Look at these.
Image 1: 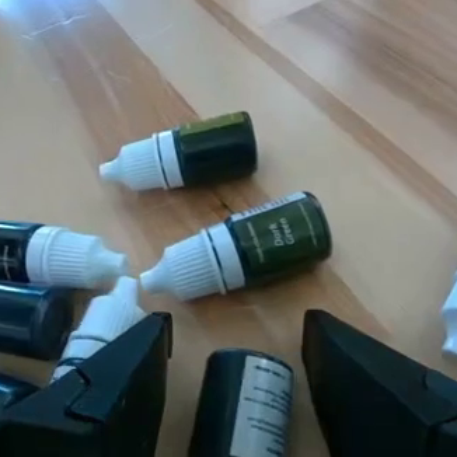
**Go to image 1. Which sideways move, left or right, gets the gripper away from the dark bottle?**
right

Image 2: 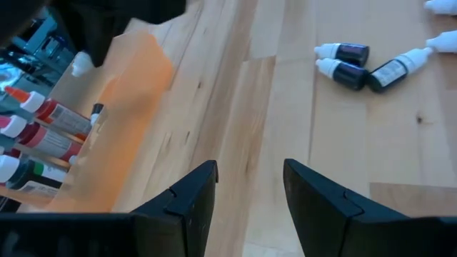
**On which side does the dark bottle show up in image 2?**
right

